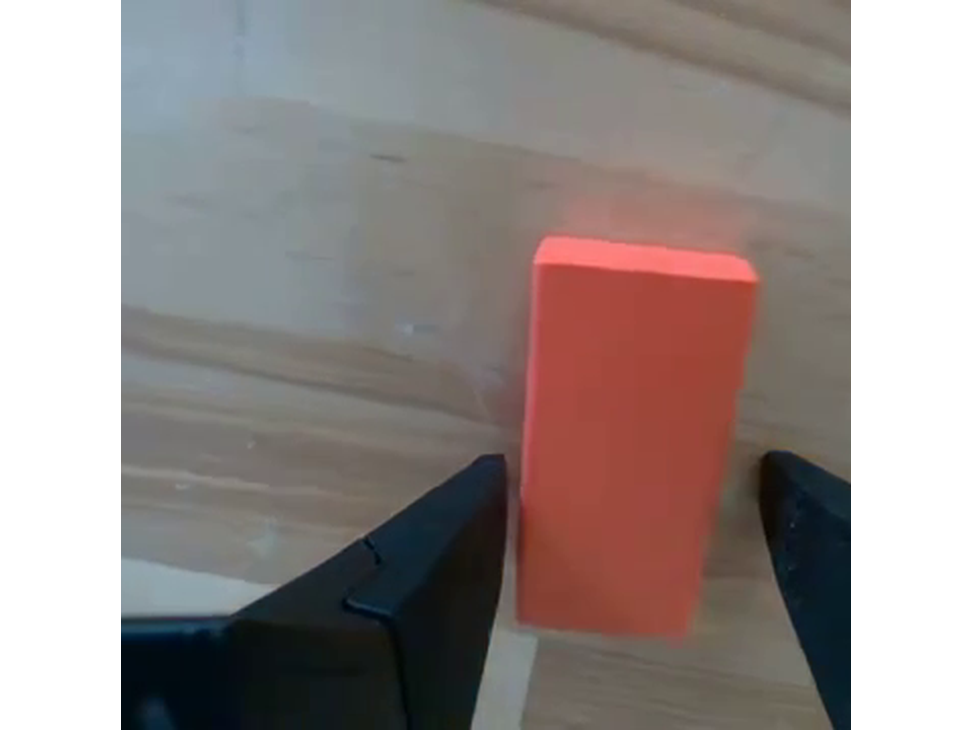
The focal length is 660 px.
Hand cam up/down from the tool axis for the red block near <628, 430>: up
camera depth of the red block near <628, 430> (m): 0.094
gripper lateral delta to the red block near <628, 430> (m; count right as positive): -0.004
